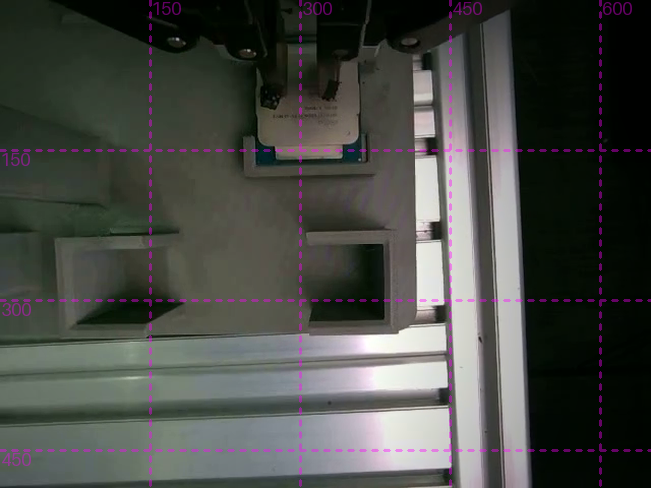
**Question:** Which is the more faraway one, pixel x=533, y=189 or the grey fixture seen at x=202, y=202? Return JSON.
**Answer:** {"estimate": "pixel x=533, y=189"}

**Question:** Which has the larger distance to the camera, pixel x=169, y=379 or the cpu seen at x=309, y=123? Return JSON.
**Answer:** {"estimate": "pixel x=169, y=379"}

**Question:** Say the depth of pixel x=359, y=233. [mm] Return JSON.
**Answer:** {"estimate_mm": 147}

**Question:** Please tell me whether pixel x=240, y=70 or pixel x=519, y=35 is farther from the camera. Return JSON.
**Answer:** {"estimate": "pixel x=519, y=35"}

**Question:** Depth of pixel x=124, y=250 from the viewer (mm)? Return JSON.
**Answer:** {"estimate_mm": 187}

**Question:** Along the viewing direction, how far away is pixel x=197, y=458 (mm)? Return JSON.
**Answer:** {"estimate_mm": 196}

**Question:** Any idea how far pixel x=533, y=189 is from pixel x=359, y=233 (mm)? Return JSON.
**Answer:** {"estimate_mm": 1013}

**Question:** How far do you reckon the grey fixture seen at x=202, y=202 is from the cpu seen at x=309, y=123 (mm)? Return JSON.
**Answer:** {"estimate_mm": 62}

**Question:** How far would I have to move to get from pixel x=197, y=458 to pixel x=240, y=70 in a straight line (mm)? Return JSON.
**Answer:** {"estimate_mm": 187}

